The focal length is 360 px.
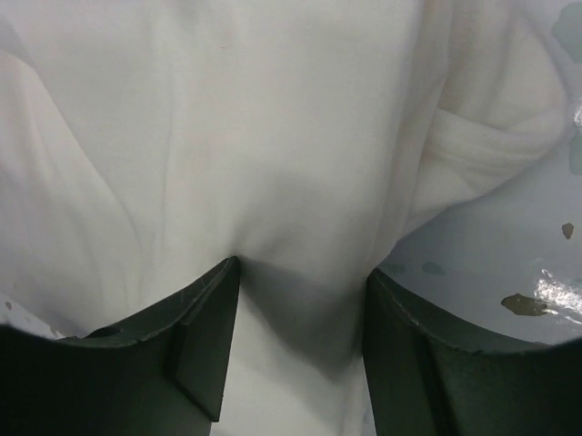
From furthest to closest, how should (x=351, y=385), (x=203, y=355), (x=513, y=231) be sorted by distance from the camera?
(x=351, y=385)
(x=513, y=231)
(x=203, y=355)

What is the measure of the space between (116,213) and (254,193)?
0.296 feet

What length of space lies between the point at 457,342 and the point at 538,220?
3.06 inches

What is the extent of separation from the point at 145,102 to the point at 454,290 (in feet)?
0.477

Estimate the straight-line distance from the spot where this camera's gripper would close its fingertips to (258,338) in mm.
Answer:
37

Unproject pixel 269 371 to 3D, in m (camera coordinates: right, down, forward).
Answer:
(-0.013, 0.066, 0.160)

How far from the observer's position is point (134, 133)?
0.155 m

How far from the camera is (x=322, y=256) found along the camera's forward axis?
12.7 centimetres

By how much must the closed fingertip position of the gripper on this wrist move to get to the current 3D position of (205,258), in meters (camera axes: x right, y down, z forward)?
(-0.039, -0.003, 0.004)

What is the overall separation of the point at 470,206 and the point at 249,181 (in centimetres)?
7.9

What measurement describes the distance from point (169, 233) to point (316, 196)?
7.3 centimetres

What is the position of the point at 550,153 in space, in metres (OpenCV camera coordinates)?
(0.079, -0.022, 0.111)

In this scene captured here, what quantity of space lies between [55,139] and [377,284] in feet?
0.602

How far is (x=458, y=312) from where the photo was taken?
0.138 metres

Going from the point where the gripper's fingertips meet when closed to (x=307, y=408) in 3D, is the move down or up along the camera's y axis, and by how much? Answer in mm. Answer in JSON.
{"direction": "down", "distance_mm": 65}

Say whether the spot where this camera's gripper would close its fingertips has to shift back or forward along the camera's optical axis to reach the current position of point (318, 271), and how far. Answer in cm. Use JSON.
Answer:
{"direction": "back", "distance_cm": 2.1}

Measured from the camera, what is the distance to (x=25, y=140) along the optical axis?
19.8 centimetres

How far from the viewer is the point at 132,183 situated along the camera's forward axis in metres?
0.165

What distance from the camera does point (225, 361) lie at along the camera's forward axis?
0.124 m

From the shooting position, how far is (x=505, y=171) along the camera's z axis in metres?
0.113

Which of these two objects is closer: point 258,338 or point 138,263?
point 258,338

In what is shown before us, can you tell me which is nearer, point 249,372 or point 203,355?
point 203,355

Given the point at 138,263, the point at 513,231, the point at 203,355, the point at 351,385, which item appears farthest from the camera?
the point at 138,263

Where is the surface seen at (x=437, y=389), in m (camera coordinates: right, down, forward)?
(0.024, 0.029, 0.062)

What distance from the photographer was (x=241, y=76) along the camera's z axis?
126 mm

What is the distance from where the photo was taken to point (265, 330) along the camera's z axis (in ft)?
0.501

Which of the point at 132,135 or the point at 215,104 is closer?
the point at 215,104
